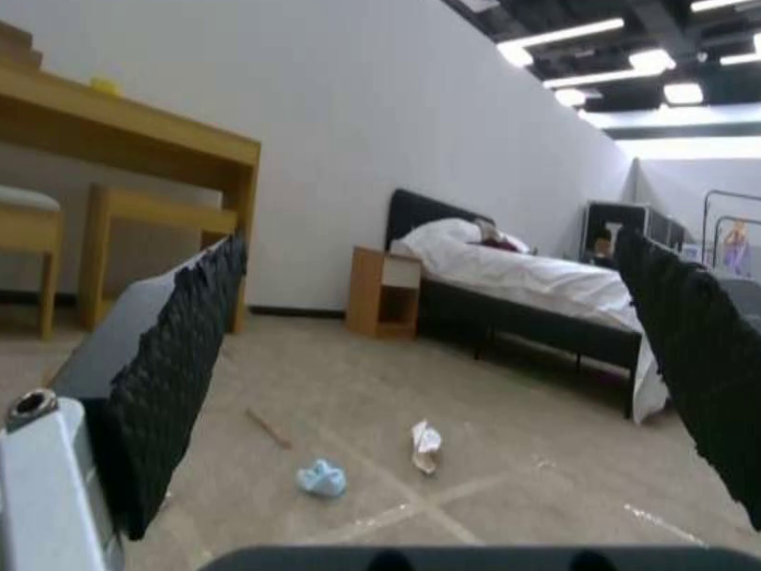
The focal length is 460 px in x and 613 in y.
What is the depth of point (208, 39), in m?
2.604
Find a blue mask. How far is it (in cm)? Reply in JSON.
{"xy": [322, 477], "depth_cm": 107.3}
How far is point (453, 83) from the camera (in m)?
3.998
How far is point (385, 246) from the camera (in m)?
3.604
